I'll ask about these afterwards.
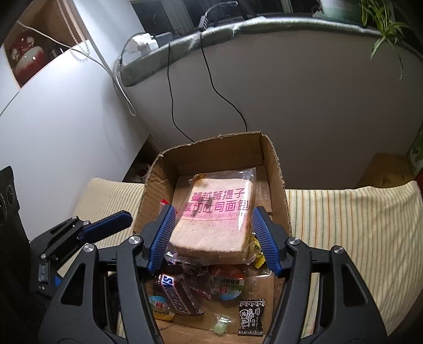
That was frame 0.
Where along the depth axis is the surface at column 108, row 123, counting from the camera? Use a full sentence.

From the lens, the surface at column 108, row 123 is about 48.4 cm away.

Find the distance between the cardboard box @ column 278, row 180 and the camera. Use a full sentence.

The cardboard box @ column 278, row 180 sits 16.8 cm from the camera.

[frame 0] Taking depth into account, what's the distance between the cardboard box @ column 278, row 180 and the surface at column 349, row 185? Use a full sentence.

The actual distance between the cardboard box @ column 278, row 180 and the surface at column 349, row 185 is close to 68.3 cm.

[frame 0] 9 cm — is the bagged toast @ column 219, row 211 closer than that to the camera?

No

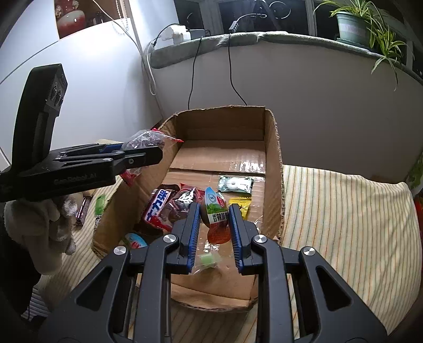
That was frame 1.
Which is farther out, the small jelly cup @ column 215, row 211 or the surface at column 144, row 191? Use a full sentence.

Checking the small jelly cup @ column 215, row 211 against the surface at column 144, row 191, the farther from the camera turns out to be the surface at column 144, row 191.

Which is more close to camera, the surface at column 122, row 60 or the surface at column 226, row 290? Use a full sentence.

In the comparison between the surface at column 122, row 60 and the surface at column 226, row 290, the closer to the camera is the surface at column 226, row 290.

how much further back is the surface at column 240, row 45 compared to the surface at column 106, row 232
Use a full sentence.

Taking the surface at column 106, row 232 as the reference, the surface at column 240, row 45 is farther away by 22.1 cm.

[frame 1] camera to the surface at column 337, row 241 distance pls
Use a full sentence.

From where the picture was taken, the surface at column 337, row 241 is about 13.1 cm away.

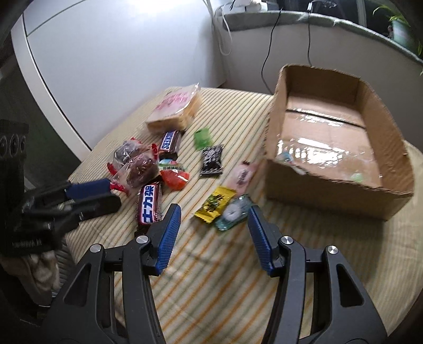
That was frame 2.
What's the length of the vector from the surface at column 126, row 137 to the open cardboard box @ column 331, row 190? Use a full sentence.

The estimated distance from the open cardboard box @ column 331, row 190 to the surface at column 126, row 137 is 35.9 cm.

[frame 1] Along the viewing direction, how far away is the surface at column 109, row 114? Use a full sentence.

Relative to the camera, the surface at column 109, row 114 sits at a depth of 47.9 cm.

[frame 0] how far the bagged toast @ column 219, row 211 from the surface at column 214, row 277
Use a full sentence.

The 3D distance between the bagged toast @ column 219, row 211 and the surface at column 214, row 277 comes to 7.7 cm.

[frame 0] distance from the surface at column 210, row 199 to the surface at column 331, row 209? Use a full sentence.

The distance from the surface at column 210, row 199 to the surface at column 331, row 209 is 15.9 cm.

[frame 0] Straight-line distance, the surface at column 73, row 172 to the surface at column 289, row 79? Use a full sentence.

distance from the surface at column 73, row 172 to the surface at column 289, row 79 is roughly 67.5 cm

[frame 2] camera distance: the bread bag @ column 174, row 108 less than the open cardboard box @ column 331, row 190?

No

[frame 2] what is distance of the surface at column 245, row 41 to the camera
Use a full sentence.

The distance between the camera and the surface at column 245, row 41 comes out to 47.1 cm.

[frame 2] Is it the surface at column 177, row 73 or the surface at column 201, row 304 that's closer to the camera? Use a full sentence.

In the comparison between the surface at column 177, row 73 and the surface at column 201, row 304, the closer to the camera is the surface at column 201, row 304.

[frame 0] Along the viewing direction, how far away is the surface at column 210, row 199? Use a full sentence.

The distance from the camera to the surface at column 210, row 199 is 17.6 cm.

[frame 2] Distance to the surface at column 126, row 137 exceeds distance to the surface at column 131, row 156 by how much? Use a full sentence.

The surface at column 126, row 137 is more remote from the camera than the surface at column 131, row 156 by 7.9 cm.

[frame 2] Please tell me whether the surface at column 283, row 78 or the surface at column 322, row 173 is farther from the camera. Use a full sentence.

Comparing how far the surface at column 283, row 78 and the surface at column 322, row 173 are from the camera, the farther is the surface at column 283, row 78.

